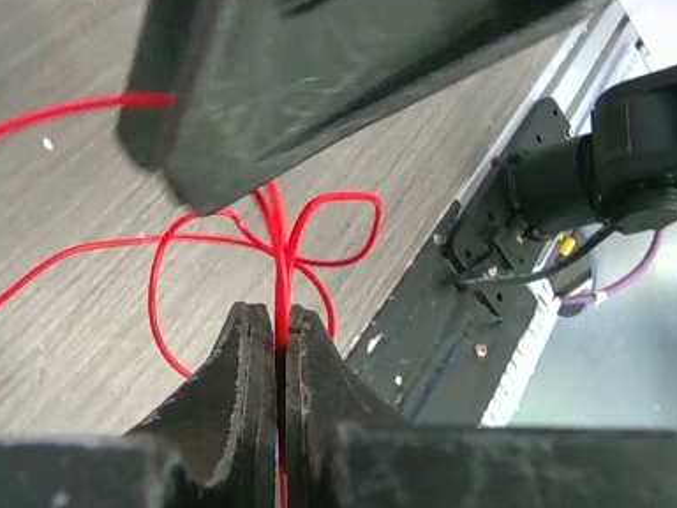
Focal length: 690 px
Pixel (53,263) has a depth from the camera of 298 millimeters.
The camera depth at pixel (23,73) is 304 millimeters.
The depth of pixel (254,316) exceeds that of pixel (157,420) by 49 millimeters.
The camera sees pixel (542,369) at a depth of 510 millimeters.
Pixel (586,302) sits 560 millimeters from the camera.
